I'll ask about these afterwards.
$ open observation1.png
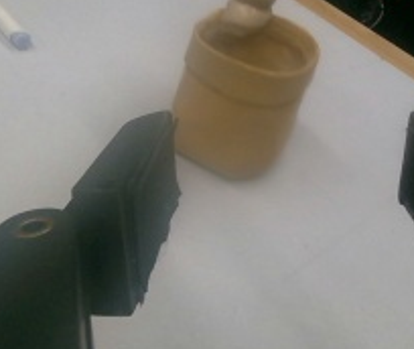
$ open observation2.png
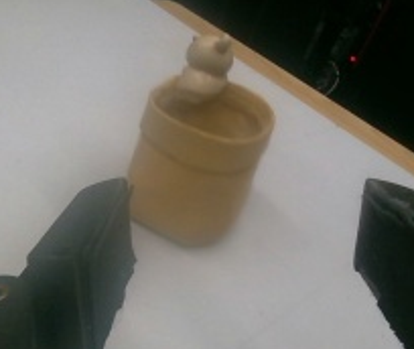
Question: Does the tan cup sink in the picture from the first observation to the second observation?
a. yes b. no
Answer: a.

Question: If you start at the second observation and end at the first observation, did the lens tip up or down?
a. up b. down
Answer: b.

